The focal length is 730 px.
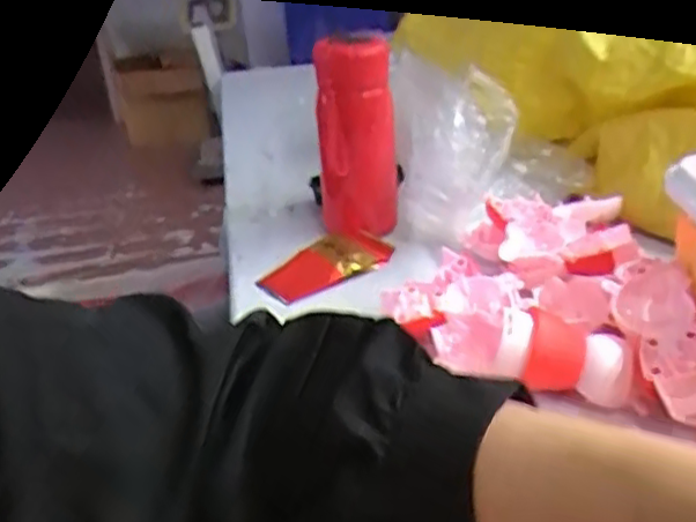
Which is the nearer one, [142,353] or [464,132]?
[142,353]

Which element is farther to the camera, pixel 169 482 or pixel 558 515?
pixel 169 482

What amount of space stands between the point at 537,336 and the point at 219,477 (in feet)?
0.782

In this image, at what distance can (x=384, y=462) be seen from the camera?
24.6 centimetres

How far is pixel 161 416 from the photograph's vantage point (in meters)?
0.295

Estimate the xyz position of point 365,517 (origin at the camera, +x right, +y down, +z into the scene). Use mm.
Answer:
(6, 87, 246)

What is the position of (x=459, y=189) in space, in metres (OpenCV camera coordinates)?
(0.102, -0.065, 0.670)

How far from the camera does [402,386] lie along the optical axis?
0.266 metres

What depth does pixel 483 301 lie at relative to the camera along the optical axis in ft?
1.684

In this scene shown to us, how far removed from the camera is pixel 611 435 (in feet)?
0.652

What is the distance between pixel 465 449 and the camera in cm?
23.4

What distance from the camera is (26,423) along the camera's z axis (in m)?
0.260

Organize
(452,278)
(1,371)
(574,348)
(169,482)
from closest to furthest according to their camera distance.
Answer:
(1,371), (169,482), (574,348), (452,278)

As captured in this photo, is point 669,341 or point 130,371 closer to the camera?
point 130,371

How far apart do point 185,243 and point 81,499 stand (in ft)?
8.658

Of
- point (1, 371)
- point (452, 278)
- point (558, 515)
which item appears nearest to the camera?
point (558, 515)

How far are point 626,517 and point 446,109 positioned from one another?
1.604 ft

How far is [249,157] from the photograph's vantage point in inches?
37.57

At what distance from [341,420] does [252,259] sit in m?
0.435

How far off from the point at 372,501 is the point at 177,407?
3.91 inches

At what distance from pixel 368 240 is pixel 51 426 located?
0.435 meters

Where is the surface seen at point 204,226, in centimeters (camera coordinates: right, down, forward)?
(-57.8, -13.7, 293.1)

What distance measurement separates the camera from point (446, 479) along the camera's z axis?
0.760 feet
